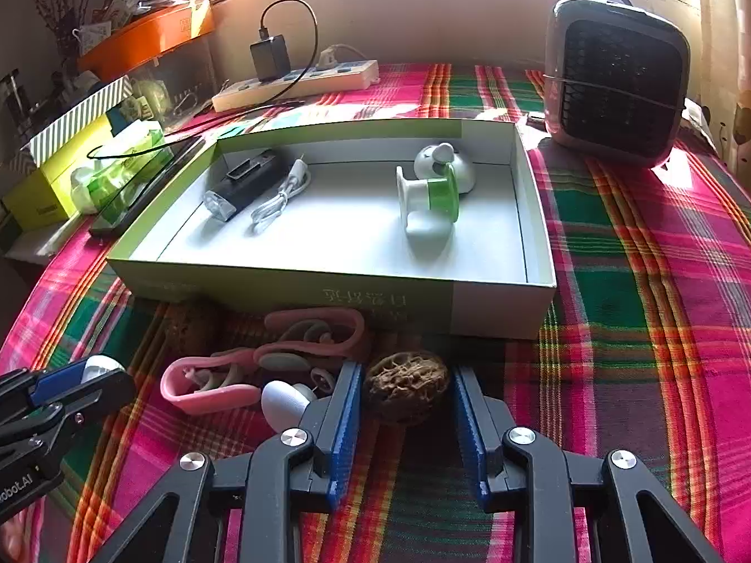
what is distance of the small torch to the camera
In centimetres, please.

21.1

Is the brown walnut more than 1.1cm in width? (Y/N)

Y

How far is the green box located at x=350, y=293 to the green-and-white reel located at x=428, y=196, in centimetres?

7.4

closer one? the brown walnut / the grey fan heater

brown walnut

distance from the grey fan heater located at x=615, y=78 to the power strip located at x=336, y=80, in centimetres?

32.8

